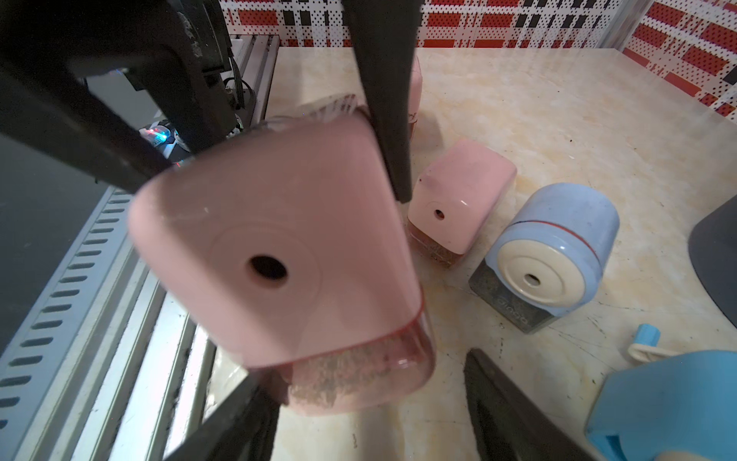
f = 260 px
The distance from the camera to the pink sharpener at (461, 186) is 18.0 centimetres.
For the TCP to aim directly at the pink sharpener at (461, 186), the required in-plane correction is 6.1 centimetres right and 3.1 centimetres up.
